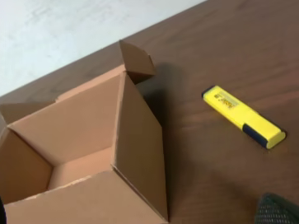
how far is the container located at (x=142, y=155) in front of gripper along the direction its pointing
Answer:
Approximately 147 millimeters
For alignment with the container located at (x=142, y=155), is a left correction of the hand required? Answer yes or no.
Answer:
No
